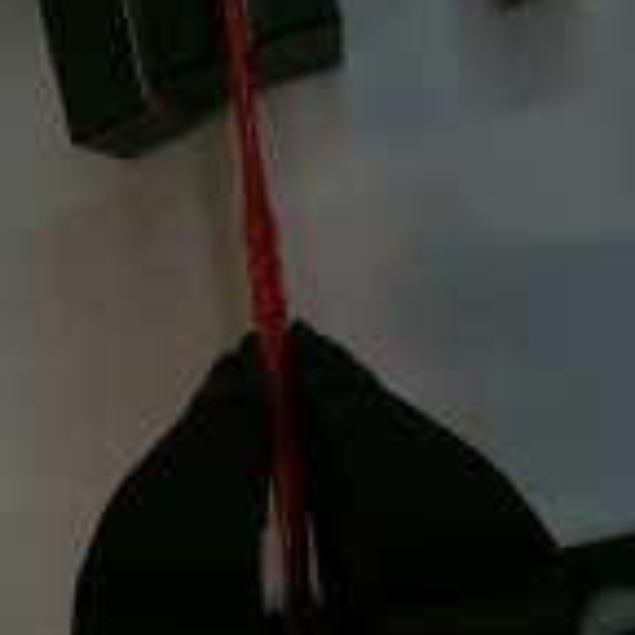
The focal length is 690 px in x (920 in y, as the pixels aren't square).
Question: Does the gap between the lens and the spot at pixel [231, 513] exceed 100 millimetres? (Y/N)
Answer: N

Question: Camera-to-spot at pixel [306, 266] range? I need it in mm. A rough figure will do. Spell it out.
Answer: One hundred ninety-five millimetres

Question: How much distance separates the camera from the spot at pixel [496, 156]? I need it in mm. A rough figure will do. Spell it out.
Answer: One hundred eighty-eight millimetres

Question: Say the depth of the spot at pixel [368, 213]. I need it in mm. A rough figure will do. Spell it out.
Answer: One hundred ninety-three millimetres

